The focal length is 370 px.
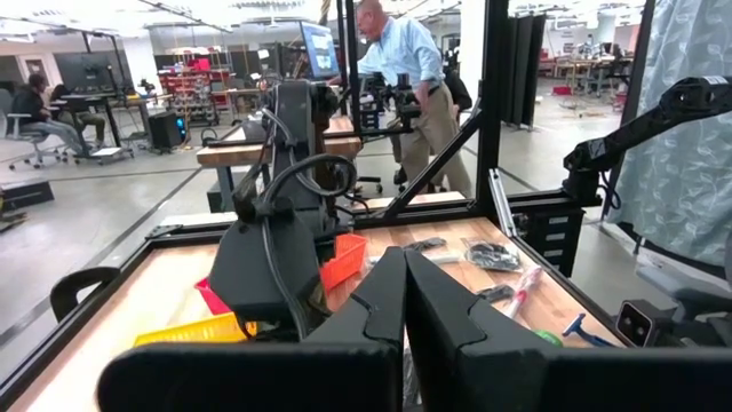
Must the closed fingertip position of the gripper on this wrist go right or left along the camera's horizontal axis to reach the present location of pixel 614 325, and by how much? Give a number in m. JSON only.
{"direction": "right", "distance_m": 0.326}

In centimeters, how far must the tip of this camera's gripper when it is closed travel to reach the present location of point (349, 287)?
54.6

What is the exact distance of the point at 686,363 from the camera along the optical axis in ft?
0.112

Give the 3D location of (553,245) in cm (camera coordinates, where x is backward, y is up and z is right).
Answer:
(-95.1, -9.2, 47.7)

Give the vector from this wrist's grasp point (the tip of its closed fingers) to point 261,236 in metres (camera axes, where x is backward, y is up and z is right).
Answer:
(-0.138, 0.001, -0.081)

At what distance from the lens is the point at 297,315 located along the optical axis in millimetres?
218

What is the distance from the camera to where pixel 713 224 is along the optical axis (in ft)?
7.529

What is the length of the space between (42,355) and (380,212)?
2.120 ft

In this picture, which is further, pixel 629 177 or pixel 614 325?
pixel 629 177

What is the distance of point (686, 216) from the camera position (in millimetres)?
2420

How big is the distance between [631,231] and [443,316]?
142.85 inches

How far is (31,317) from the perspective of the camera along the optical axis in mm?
2152

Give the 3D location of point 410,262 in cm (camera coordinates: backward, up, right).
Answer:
(-9.5, -1.3, 1.1)

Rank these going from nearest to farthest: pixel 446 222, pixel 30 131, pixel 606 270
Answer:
pixel 446 222, pixel 606 270, pixel 30 131

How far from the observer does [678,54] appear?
2276 mm

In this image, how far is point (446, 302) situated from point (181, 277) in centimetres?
74.3

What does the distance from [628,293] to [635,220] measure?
2.836 ft

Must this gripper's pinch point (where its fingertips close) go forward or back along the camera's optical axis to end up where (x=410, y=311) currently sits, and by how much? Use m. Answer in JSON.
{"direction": "back", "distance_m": 0.022}

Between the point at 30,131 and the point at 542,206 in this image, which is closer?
the point at 542,206

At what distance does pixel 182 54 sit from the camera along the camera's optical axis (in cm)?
490.6

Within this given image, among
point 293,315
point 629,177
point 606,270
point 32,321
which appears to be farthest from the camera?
point 629,177

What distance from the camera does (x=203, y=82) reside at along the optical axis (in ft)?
16.421

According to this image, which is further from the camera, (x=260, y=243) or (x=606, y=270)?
(x=606, y=270)

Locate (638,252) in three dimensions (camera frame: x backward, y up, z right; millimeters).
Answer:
(-2766, -320, 2041)

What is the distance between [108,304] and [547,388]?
0.767 m

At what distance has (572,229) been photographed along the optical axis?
37.27 inches

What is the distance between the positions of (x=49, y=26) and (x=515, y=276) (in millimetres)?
6100
